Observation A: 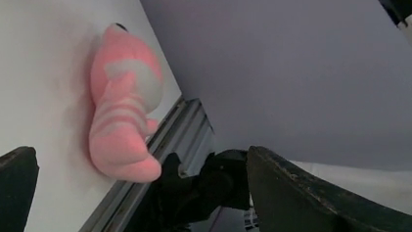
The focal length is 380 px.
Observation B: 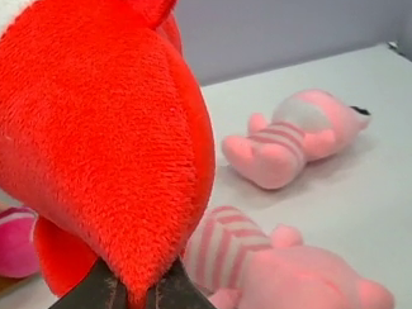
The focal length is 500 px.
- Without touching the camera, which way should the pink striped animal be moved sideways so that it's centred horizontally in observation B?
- left
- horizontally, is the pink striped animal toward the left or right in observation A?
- left
